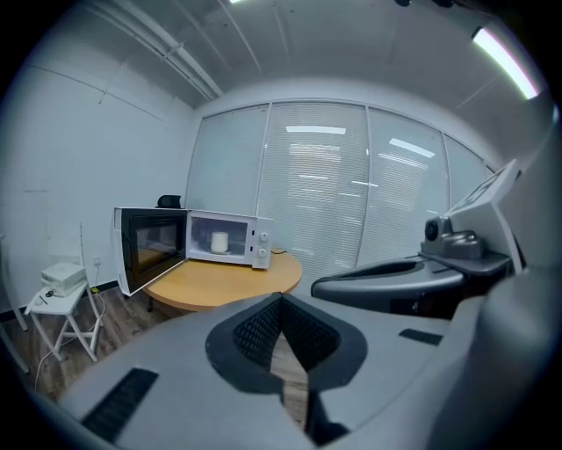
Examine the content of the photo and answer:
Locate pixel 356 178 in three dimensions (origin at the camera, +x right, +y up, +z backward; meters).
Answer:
(0.748, 0.463, -1.158)

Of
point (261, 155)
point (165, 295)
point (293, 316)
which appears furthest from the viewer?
point (261, 155)

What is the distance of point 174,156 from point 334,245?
8.159 feet

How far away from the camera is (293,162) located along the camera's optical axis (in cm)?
130.9

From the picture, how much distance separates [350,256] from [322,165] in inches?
37.19

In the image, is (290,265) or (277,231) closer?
(290,265)

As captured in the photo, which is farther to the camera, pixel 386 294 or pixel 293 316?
pixel 293 316

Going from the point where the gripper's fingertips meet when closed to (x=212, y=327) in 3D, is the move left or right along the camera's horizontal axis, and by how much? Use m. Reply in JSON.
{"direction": "left", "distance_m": 0.041}

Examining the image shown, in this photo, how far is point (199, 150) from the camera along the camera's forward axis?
5.396 feet

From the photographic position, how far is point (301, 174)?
51.03 inches

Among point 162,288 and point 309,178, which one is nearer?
point 162,288

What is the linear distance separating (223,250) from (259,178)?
3.282 feet

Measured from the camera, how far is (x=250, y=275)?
0.580 m

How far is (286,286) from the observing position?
20.75 inches

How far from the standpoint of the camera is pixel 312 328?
0.224ft

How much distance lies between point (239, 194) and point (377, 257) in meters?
1.622

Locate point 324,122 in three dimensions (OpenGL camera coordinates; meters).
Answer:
(0.480, 1.138, -1.203)

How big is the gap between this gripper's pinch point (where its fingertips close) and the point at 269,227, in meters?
0.522

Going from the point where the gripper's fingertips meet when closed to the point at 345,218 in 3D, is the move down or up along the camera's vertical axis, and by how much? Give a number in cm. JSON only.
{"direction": "up", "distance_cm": 12.6}

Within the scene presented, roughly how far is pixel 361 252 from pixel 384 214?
44.0cm

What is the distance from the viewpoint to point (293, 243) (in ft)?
4.389

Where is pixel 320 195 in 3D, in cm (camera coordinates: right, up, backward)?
(38.7, 30.0, -125.9)

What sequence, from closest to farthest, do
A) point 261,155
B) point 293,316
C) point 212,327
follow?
point 212,327
point 293,316
point 261,155

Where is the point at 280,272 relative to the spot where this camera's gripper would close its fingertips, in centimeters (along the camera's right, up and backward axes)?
(-0.9, -18.7, -55.9)

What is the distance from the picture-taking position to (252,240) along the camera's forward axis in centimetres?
64.5

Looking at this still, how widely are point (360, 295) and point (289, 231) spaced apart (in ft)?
4.185

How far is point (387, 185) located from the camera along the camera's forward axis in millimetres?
1070
